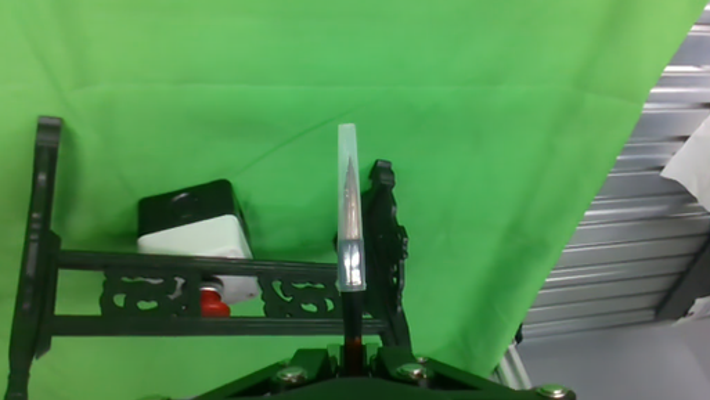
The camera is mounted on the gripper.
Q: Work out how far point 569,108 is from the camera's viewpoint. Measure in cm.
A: 50.2 centimeters
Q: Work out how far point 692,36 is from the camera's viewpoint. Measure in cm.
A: 48.7 centimeters
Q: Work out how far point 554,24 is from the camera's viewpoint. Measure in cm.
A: 44.0 centimeters
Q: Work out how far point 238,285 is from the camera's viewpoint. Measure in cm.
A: 46.9 centimeters
